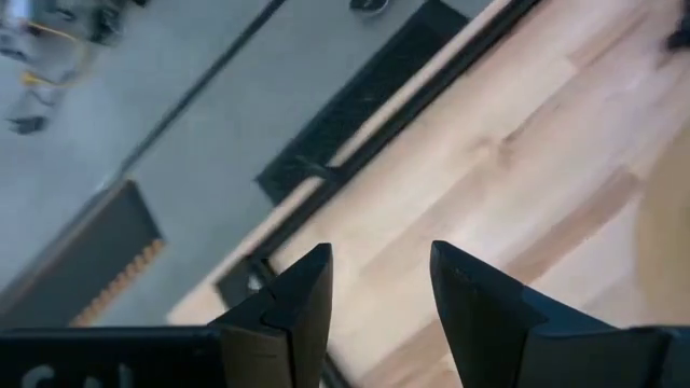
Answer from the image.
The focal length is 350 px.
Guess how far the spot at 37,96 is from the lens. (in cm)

244.1

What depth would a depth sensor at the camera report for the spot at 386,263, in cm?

41.9

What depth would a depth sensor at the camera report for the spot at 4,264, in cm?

216.9

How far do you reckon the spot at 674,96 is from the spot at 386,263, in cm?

34.4

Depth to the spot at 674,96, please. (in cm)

35.0

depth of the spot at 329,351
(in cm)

42.2

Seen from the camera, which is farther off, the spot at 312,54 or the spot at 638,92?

spot at 312,54

